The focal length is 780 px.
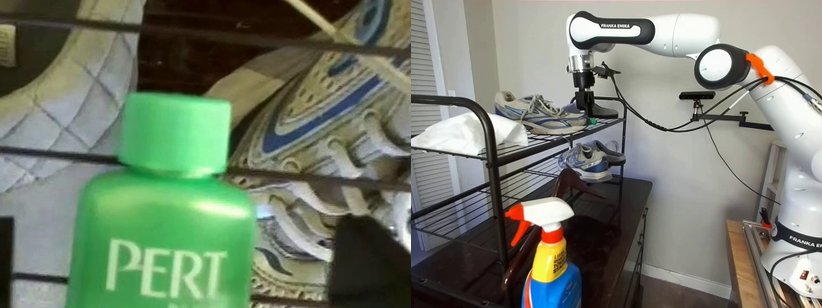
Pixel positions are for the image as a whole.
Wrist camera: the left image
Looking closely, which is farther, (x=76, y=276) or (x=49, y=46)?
(x=49, y=46)

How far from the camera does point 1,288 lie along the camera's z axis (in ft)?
0.42

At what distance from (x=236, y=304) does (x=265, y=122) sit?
0.462ft

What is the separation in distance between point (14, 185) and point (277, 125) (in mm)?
98

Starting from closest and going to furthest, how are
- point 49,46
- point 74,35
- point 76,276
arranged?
point 76,276
point 74,35
point 49,46

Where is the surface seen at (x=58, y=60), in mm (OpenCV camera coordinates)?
(-49, -32, 260)

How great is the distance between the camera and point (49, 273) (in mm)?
281

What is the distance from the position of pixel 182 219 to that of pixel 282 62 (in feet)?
0.58

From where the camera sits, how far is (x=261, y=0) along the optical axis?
0.49m

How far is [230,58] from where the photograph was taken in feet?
1.54

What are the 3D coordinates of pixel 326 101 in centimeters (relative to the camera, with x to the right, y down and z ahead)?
(4.0, -1.8, 28.6)

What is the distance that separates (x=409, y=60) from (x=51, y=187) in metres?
0.12

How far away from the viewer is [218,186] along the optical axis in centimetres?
16.4

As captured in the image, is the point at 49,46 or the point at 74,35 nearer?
the point at 74,35

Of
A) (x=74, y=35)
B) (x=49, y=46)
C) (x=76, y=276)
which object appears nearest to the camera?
(x=76, y=276)

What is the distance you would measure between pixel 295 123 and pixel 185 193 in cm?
13.8

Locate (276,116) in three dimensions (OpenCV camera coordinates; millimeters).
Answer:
(24, -14, 295)

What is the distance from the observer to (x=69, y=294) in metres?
0.16

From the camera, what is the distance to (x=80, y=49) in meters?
0.26

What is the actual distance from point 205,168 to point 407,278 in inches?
1.68

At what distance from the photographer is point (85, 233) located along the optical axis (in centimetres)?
16.0

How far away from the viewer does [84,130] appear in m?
0.27
